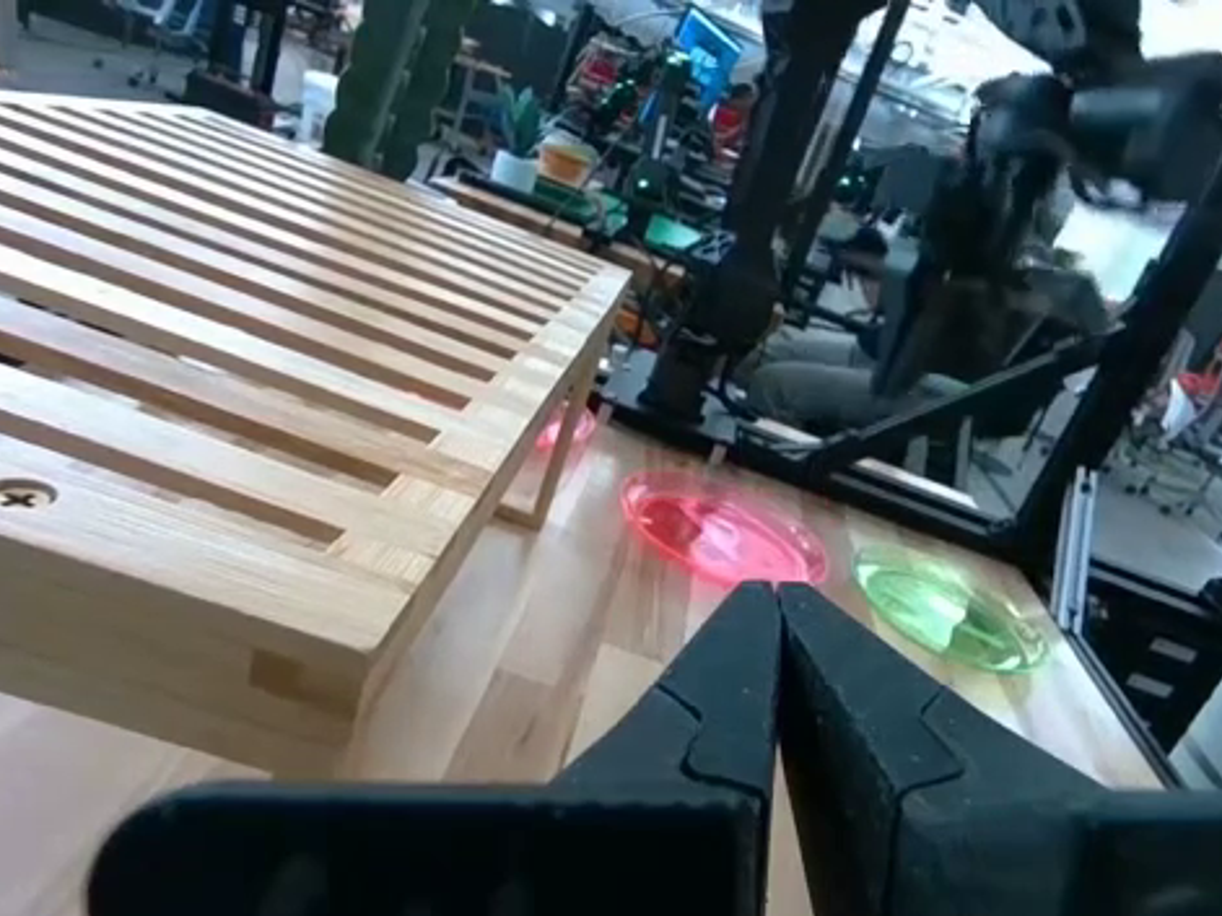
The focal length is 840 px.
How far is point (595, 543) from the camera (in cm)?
55.8
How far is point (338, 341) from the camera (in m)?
0.237
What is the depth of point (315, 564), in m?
0.148
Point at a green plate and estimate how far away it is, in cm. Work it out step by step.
Location: (956, 618)
Edge pixels: (856, 555), (1034, 666)
Span in pixels = √((1034 - 856)² + (666 - 555)²) = 210 px
True span ≈ 16.1 cm
Distance = focal length · true span / span in pixels = 840 · 16.1 / 210 = 64.4 cm
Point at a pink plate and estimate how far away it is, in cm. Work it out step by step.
Location: (709, 528)
Edge pixels: (624, 485), (819, 582)
Span in pixels = √((819 - 624)² + (582 - 485)²) = 218 px
True span ≈ 16.8 cm
Distance = focal length · true span / span in pixels = 840 · 16.8 / 218 = 64.7 cm
